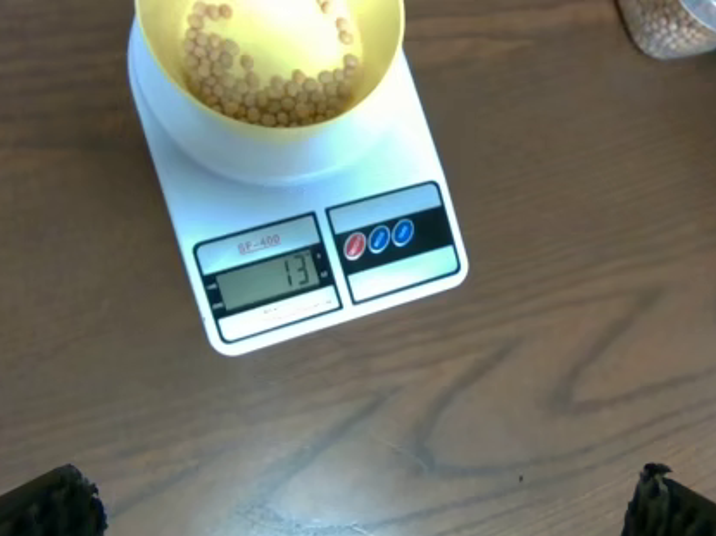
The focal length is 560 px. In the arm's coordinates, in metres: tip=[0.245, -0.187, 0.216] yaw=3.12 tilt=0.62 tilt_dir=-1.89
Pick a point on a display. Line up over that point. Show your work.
Display: at (270, 278)
Spot straight below the gripper: (282, 423)
Error right in the picture ≈ -0.010 m
Error up in the picture ≈ 0.079 m
Picture right, in the arm's axes = (cos(yaw), sin(yaw)) = (cos(3.12), sin(3.12)) = (-1.000, 0.022)
Picture up, in the arm's axes = (-sin(yaw), cos(yaw)) = (-0.022, -1.000)
Move = error right × picture right + error up × picture up = -0.010 × (-1.000, 0.022) + 0.079 × (-0.022, -1.000) = (0.008, -0.079) m
Target = tip + move = (0.245, -0.187) + (0.008, -0.079) = (0.253, -0.266) m
Distance to move = √(0.008² + (-0.079)²) = 0.079 m
Lined up before the move (within 0.02 m)? 0.079 ≥ 0.02, so no
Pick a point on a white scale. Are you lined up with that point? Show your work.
White scale: at (320, 250)
Spot straight below the gripper: (282, 423)
Error right in the picture ≈ 0.017 m
Error up in the picture ≈ 0.094 m
Picture right, in the arm's axes = (cos(yaw), sin(yaw)) = (cos(3.12), sin(3.12)) = (-1.000, 0.022)
Picture up, in the arm's axes = (-sin(yaw), cos(yaw)) = (-0.022, -1.000)
Move = error right × picture right + error up × picture up = 0.017 × (-1.000, 0.022) + 0.094 × (-0.022, -1.000) = (-0.019, -0.094) m
Target = tip + move = (0.245, -0.187) + (-0.019, -0.094) = (0.226, -0.281) m
Distance to move = √((-0.019)² + (-0.094)²) = 0.096 m
Lined up (within 0.02 m)? 0.096 ≥ 0.02, so no
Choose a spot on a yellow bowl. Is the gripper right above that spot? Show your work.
Yellow bowl: at (282, 31)
Spot straight below the gripper: (282, 423)
Error right in the picture ≈ -0.008 m
Error up in the picture ≈ 0.204 m
Picture right, in the arm's axes = (cos(yaw), sin(yaw)) = (cos(3.12), sin(3.12)) = (-1.000, 0.022)
Picture up, in the arm's axes = (-sin(yaw), cos(yaw)) = (-0.022, -1.000)
Move = error right × picture right + error up × picture up = -0.008 × (-1.000, 0.022) + 0.204 × (-0.022, -1.000) = (0.004, -0.204) m
Target = tip + move = (0.245, -0.187) + (0.004, -0.204) = (0.249, -0.391) m
Distance to move = √(0.004² + (-0.204)²) = 0.204 m
Lined up (within 0.02 m)? 0.204 ≥ 0.02, so no
